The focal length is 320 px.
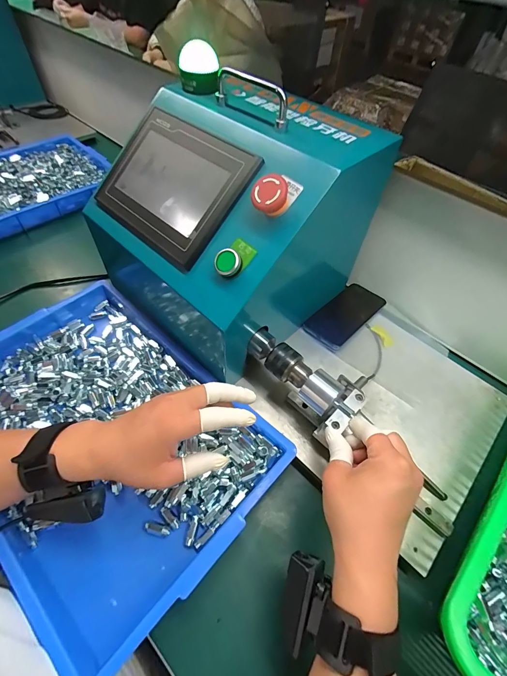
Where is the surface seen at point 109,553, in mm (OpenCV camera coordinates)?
(-159, 239, 355)

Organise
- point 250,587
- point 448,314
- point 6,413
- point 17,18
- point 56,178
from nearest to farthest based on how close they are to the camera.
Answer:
point 250,587
point 6,413
point 448,314
point 56,178
point 17,18

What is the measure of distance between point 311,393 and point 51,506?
0.289 m

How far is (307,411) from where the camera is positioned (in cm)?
43.2

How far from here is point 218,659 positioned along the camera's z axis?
12.27 inches

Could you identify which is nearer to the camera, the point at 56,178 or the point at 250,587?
the point at 250,587

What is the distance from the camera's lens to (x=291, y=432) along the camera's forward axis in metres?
0.422

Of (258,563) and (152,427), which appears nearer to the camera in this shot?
(152,427)

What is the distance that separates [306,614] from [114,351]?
0.407 meters

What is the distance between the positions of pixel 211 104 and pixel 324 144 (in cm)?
16.4

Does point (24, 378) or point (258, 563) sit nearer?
point (258, 563)

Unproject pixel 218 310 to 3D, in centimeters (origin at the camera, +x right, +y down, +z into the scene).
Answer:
(-3.8, -3.0, 35.1)

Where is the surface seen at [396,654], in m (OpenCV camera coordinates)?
(0.144, 0.319, 0.324)

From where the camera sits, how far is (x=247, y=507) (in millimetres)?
352

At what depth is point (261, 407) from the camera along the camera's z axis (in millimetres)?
448

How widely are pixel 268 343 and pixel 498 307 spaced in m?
0.465

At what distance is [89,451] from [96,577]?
16.3cm

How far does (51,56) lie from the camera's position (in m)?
1.036

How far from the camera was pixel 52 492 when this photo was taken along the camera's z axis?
313mm

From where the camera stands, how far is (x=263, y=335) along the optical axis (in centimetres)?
41.9

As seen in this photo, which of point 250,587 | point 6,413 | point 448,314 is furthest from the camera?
point 448,314

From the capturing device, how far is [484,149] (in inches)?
65.38

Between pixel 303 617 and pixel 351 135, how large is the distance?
0.489 meters
